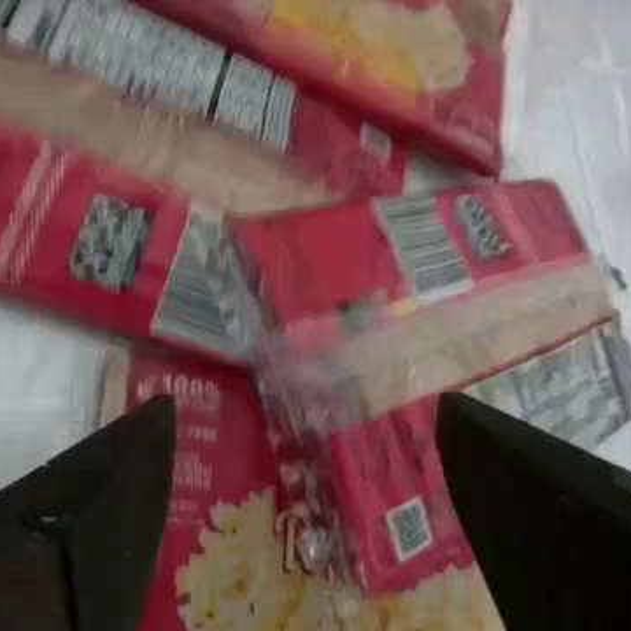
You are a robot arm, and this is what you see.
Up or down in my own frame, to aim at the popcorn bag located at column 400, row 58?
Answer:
up
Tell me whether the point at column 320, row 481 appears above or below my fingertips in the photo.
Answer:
below
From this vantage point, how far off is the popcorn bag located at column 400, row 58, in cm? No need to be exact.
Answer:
approximately 21 cm
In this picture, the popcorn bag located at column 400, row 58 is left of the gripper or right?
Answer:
right
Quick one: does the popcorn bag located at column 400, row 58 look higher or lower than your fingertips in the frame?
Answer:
higher
